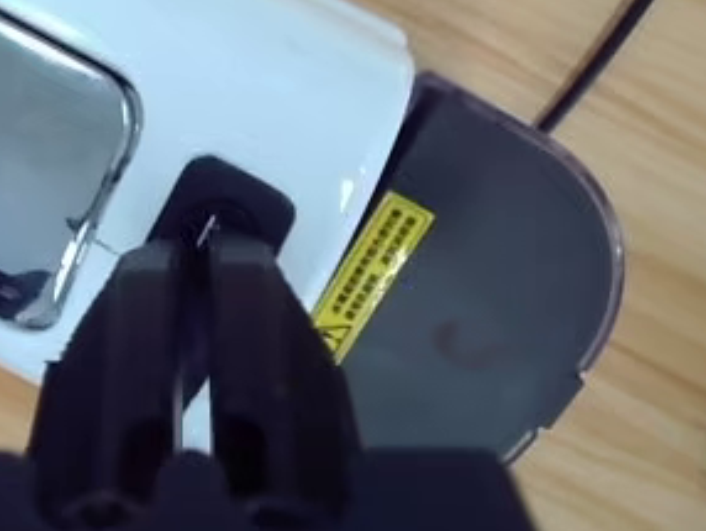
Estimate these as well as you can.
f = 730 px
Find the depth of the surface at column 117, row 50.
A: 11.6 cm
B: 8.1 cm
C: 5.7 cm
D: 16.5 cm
A
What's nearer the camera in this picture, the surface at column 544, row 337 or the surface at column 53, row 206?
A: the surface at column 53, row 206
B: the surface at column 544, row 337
A
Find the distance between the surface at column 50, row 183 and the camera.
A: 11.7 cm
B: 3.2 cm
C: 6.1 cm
A
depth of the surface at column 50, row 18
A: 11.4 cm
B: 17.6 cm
A
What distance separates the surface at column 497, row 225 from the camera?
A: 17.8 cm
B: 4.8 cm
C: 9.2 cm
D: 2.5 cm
A
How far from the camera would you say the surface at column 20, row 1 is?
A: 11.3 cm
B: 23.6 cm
A
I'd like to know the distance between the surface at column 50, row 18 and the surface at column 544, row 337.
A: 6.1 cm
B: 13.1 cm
B
